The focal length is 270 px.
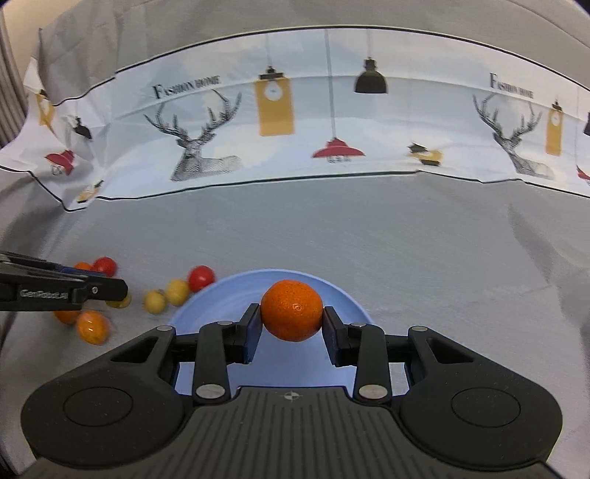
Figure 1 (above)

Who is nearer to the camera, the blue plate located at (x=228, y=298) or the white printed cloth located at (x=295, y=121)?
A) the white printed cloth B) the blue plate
B
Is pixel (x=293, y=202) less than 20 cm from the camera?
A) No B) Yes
A
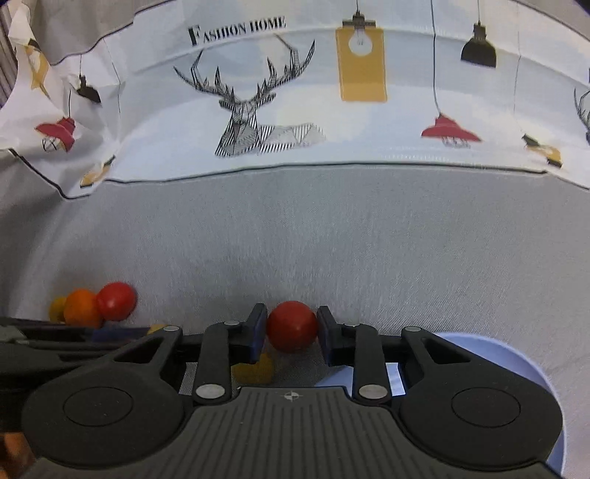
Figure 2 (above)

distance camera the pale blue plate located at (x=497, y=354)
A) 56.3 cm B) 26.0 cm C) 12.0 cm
C
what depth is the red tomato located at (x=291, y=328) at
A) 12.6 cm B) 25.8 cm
A
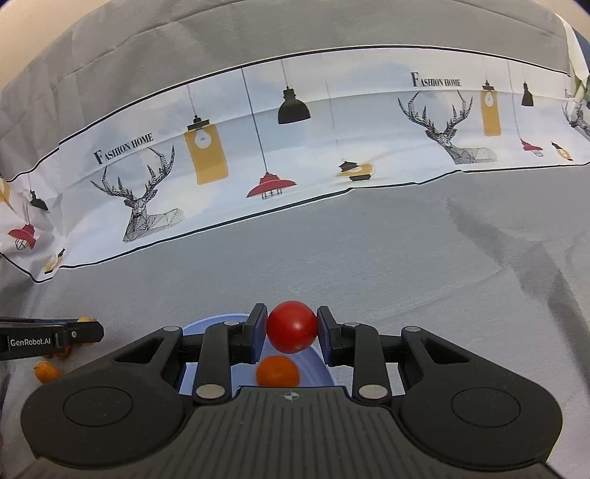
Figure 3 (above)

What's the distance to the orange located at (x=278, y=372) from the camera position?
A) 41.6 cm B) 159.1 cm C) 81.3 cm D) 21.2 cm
D
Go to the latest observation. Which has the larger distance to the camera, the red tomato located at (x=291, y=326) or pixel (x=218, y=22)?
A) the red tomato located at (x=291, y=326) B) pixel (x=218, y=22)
B
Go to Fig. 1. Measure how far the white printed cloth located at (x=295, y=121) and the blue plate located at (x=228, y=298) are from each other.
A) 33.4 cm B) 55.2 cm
A
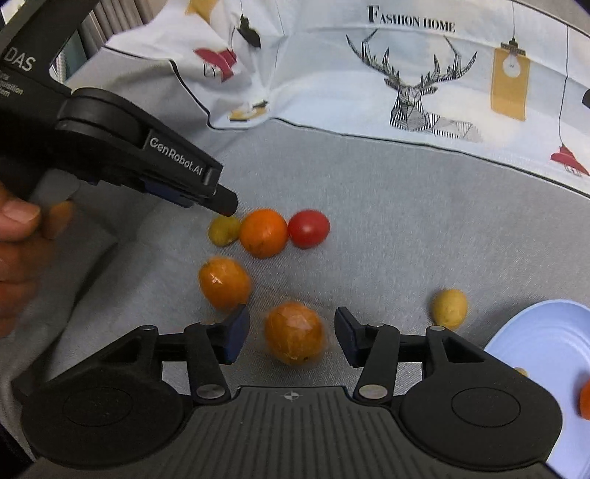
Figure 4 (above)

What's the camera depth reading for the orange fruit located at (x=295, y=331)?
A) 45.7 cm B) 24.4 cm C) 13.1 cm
C
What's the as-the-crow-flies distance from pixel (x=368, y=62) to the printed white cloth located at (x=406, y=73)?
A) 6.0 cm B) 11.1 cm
A
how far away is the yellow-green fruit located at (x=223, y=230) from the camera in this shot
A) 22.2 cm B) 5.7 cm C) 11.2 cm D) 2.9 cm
A
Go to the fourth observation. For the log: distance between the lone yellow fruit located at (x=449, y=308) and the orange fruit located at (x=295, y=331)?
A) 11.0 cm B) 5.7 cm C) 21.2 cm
A
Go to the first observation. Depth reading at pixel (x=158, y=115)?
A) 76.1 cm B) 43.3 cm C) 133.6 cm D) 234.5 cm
B
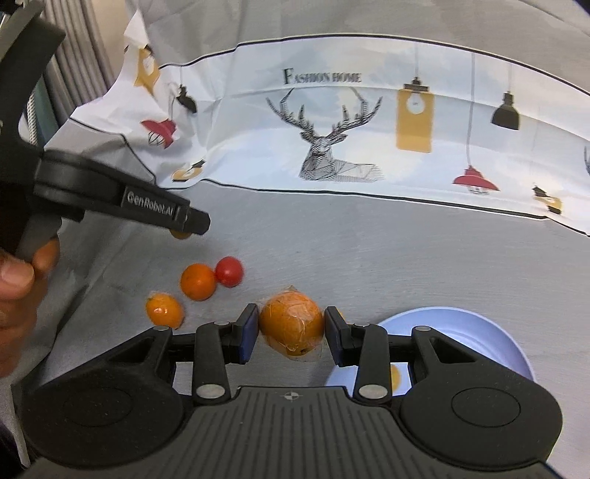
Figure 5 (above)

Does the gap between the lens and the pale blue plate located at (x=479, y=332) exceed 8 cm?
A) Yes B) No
A
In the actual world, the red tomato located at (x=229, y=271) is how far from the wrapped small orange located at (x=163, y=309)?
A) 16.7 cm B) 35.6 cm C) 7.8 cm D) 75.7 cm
C
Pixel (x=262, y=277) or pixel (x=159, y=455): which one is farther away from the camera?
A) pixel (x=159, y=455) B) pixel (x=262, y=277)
B
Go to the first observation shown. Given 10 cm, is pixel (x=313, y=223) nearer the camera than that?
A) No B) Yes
A
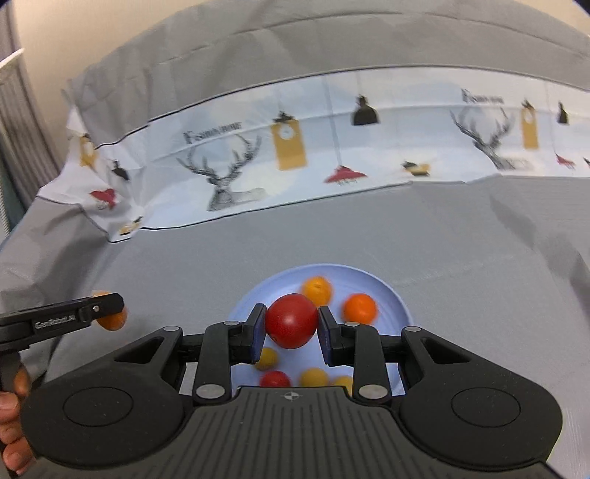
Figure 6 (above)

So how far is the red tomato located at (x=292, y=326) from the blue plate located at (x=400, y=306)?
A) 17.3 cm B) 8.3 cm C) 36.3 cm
A
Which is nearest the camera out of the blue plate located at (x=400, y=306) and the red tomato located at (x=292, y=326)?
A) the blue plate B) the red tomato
B
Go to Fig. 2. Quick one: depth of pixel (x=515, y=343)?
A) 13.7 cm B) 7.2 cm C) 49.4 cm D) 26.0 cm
A
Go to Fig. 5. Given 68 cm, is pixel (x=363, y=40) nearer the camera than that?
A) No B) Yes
B
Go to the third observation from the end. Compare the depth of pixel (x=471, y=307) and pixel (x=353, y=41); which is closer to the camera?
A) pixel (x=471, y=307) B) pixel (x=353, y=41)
A
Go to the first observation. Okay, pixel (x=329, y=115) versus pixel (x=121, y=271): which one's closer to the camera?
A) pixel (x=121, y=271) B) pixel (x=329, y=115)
A
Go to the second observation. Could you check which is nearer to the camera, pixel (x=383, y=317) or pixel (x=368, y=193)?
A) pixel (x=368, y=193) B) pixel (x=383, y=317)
B
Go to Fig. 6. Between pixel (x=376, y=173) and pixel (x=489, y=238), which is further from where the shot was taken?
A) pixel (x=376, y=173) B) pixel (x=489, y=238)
A
